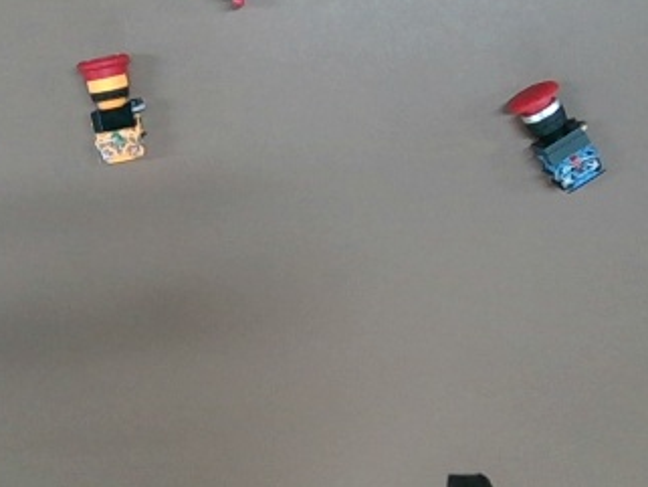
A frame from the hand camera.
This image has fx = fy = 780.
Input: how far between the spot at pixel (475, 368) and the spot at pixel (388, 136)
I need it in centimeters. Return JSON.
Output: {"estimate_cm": 19.9}
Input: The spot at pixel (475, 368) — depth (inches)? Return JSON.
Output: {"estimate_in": 25.1}
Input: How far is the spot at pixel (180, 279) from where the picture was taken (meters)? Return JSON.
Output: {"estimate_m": 0.611}
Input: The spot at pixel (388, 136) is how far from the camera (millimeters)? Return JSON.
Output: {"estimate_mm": 594}
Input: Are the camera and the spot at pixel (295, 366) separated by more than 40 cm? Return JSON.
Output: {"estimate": true}
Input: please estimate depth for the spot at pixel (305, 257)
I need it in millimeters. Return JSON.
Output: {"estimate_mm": 612}
